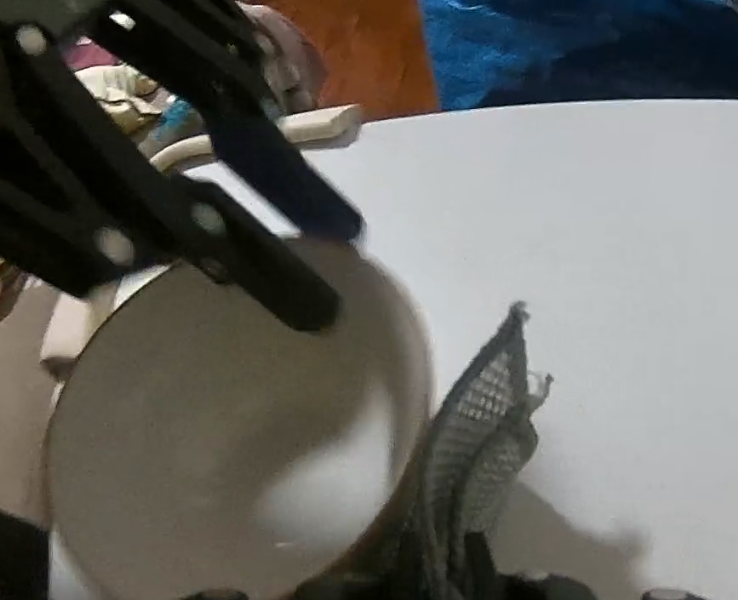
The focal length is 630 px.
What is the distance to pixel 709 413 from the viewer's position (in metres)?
0.186

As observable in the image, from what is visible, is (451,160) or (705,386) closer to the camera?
(705,386)

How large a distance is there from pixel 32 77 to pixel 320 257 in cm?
9.3

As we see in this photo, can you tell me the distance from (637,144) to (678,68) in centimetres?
14.9

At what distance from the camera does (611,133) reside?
0.941 feet

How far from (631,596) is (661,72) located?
352mm

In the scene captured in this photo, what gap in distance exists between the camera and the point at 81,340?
27.1 centimetres

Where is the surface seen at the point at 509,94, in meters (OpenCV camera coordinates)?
(0.099, -0.155, 0.448)

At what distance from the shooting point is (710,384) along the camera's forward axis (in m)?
0.192

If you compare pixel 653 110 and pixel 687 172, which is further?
pixel 653 110

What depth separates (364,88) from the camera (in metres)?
1.690

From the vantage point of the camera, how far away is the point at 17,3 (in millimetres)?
123

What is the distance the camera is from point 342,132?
329 millimetres

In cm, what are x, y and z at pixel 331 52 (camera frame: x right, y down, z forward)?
(-13.1, -77.8, 189.7)

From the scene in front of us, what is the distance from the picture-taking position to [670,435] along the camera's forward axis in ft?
0.606

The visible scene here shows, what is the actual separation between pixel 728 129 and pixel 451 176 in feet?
0.464

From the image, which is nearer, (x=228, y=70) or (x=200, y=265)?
(x=200, y=265)

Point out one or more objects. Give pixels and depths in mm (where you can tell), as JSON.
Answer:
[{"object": "blue bag", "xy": [614, 17], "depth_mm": 369}, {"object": "grey mesh cloth", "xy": [486, 425]}]
